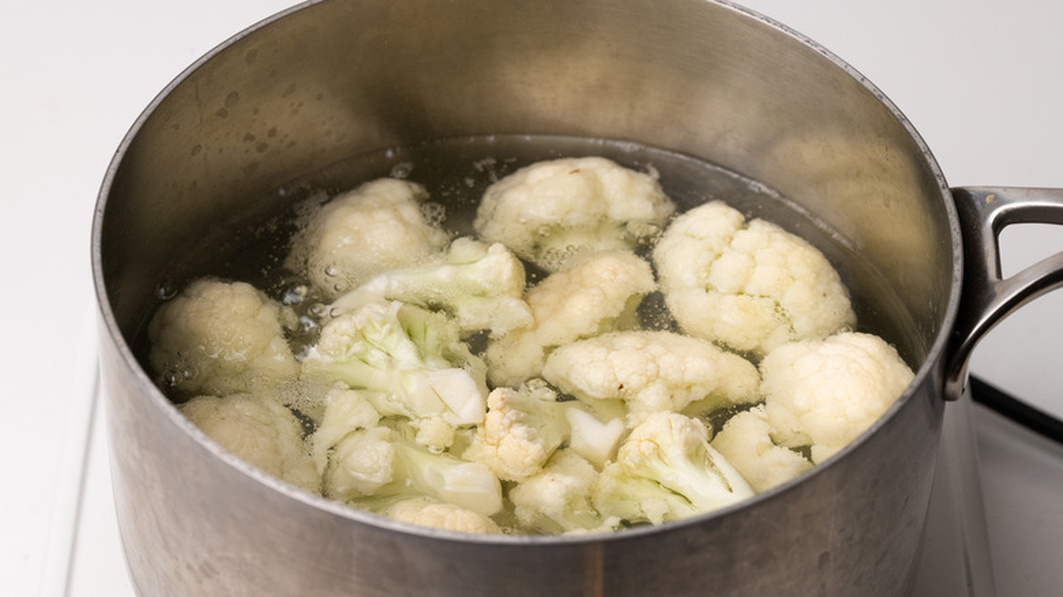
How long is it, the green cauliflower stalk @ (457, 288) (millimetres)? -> Around 45 millimetres long.
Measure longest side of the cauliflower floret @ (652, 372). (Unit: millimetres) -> It comes to about 49 millimetres.
